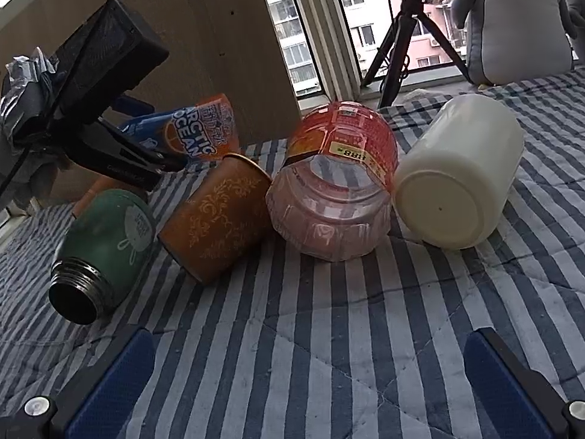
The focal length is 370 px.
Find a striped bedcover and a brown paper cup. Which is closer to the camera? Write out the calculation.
Striped bedcover: at (307, 426), depth ≈ 15.2 cm
Brown paper cup: at (223, 220), depth ≈ 25.8 cm
Comparison: 15.2 < 25.8
Answer: striped bedcover
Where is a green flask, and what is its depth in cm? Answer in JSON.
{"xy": [106, 247], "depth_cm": 26.6}
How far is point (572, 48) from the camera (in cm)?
44.6
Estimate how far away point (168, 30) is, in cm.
47.5
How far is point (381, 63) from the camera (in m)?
0.549
